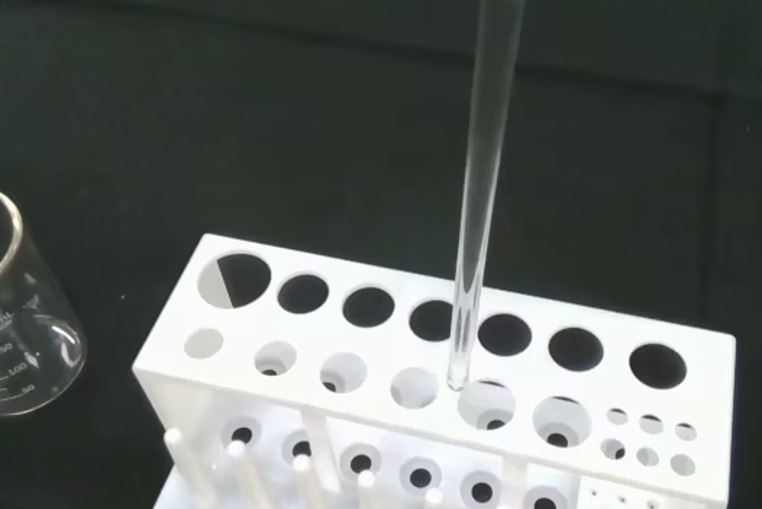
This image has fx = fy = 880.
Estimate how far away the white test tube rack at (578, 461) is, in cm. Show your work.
True span ≈ 23.0 cm
Edge pixels: (137, 379), (728, 492)
Span in pixels = √((728 - 137)² + (492 - 379)²) = 602 px
Depth = focal length · true span / span in pixels = 880 · 23.0 / 602 = 33.6 cm
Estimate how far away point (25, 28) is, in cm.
63.3
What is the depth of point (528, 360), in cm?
35.0
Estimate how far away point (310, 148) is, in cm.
55.4
